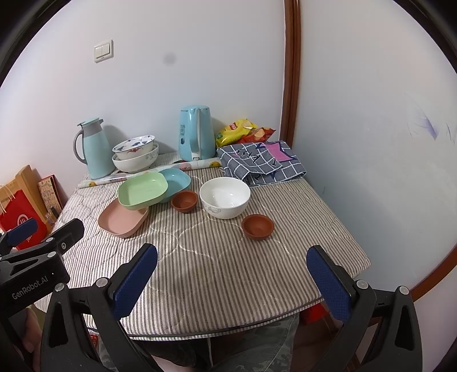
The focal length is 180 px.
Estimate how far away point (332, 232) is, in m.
0.394
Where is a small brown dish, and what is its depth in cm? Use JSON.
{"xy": [257, 226], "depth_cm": 39.7}
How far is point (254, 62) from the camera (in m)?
0.593
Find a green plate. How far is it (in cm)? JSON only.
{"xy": [142, 191], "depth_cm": 45.7}
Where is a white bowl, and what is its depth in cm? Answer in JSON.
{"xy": [224, 197], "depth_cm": 46.2}
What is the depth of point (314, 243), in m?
0.367
